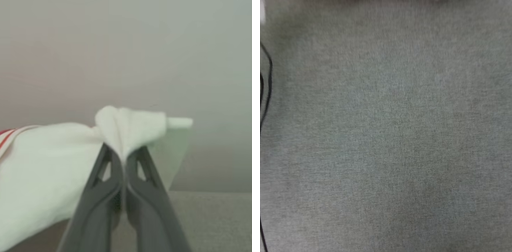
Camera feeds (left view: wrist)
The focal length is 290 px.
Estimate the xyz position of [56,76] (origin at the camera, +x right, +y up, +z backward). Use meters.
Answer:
(-0.093, 0.067, -0.378)

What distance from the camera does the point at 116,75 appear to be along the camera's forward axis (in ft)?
1.219

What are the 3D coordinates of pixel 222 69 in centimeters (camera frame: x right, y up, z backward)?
(12.1, 7.1, -35.8)

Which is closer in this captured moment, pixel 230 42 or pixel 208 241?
pixel 208 241

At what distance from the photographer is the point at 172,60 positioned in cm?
35.3

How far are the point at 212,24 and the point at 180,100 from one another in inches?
4.35

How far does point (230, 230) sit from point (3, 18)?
0.323m

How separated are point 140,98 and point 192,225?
8.17 inches

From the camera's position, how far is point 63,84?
38.5 cm

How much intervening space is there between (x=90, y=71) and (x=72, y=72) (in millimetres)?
24

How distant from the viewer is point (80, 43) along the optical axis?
34.2 cm

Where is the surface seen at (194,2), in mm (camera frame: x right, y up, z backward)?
(74, 133, -304)

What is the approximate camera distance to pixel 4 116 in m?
0.433

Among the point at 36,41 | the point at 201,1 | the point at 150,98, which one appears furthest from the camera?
the point at 150,98

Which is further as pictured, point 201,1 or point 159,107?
point 159,107

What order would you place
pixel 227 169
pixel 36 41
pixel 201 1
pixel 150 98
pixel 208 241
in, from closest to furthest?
pixel 208 241 → pixel 201 1 → pixel 36 41 → pixel 150 98 → pixel 227 169

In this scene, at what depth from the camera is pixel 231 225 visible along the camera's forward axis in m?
0.225

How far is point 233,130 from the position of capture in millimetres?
418

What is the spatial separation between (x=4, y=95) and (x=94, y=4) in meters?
0.191

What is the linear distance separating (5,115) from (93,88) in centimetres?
15.2

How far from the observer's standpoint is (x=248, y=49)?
33.7 cm

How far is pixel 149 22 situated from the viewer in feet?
1.054
